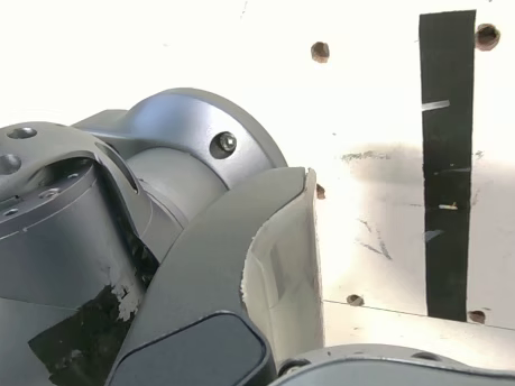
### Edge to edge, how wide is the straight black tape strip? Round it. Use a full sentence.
The straight black tape strip is approximately 0.02 meters in width.

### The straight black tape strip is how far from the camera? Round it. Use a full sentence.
In camera coordinates, the straight black tape strip has a depth of 0.19 meters.

